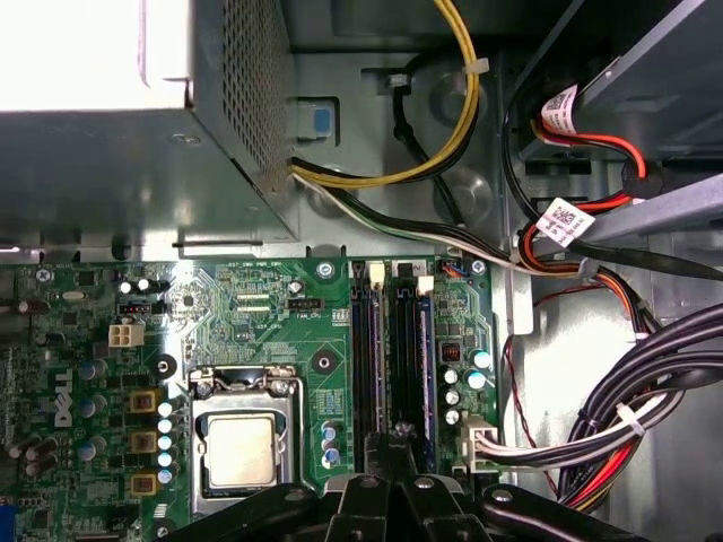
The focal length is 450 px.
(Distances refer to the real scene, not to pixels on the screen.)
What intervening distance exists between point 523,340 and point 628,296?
58 millimetres

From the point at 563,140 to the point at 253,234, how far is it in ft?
0.42

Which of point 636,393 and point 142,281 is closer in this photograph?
point 636,393

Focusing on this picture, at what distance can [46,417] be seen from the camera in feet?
0.67

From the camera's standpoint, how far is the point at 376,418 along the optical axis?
0.20 meters

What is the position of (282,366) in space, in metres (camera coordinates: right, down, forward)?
(-0.035, 0.041, 0.205)

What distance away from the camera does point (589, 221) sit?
0.14 meters

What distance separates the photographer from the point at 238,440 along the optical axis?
200mm

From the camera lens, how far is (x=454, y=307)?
0.21 m

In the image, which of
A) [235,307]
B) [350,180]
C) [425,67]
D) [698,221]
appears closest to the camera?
[698,221]

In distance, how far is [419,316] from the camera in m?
0.20

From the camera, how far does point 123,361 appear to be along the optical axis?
20.7 centimetres

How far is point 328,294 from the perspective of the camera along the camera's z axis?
21.2cm

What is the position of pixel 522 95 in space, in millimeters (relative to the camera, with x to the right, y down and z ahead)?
(71, -80, 195)

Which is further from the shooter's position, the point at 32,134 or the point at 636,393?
the point at 636,393

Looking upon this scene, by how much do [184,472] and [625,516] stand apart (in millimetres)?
219

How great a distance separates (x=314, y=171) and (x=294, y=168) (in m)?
0.01

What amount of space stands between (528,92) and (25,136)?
170 millimetres

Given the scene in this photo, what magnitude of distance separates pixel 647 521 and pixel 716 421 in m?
0.06

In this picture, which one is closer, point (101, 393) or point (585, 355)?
point (101, 393)

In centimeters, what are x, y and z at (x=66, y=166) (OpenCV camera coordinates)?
(-6.5, -2.5, 9.9)

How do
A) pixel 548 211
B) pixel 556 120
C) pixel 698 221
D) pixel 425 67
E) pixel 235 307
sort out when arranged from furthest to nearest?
1. pixel 425 67
2. pixel 235 307
3. pixel 556 120
4. pixel 548 211
5. pixel 698 221

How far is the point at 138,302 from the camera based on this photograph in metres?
0.21
